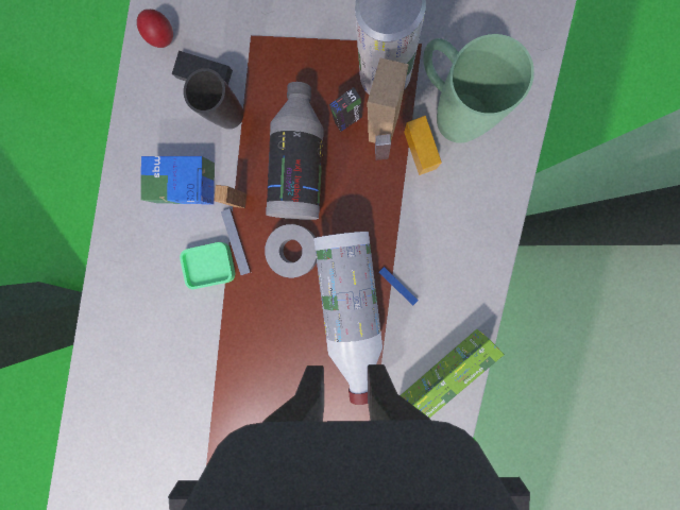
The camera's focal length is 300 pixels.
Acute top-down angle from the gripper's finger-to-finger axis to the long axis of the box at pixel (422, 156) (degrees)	72
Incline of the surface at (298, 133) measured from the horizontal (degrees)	17
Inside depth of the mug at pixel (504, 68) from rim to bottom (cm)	9.7
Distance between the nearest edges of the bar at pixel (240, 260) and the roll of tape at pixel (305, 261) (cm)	3.3
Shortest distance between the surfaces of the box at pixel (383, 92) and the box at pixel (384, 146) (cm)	0.5
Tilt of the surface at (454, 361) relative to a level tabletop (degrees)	89
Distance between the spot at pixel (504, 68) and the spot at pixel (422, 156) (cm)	11.9
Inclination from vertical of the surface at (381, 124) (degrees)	0
